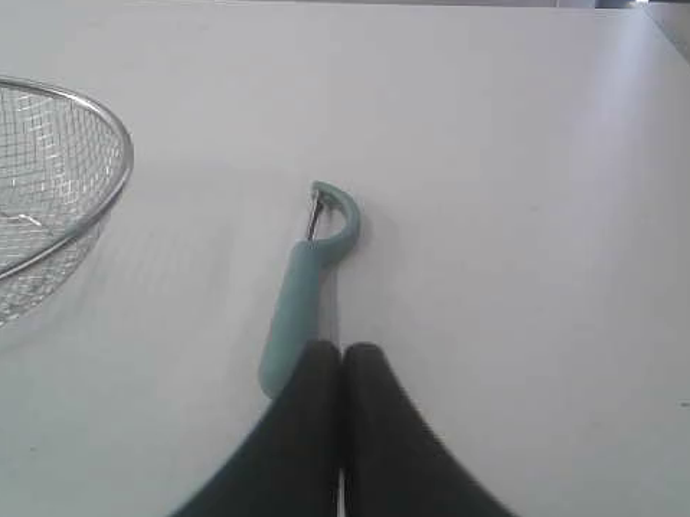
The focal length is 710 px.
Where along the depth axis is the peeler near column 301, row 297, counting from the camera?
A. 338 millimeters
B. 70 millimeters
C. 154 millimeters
A. 338 millimeters

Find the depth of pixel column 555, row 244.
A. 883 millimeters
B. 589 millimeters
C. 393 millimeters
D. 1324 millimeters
C. 393 millimeters

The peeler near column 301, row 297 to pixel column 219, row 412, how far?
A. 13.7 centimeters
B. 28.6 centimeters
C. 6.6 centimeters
C. 6.6 centimeters

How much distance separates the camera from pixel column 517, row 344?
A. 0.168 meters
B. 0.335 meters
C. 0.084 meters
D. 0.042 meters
B. 0.335 meters

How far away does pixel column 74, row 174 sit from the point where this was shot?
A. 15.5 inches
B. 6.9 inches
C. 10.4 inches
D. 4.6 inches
A. 15.5 inches

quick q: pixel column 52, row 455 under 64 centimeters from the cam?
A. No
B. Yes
B. Yes

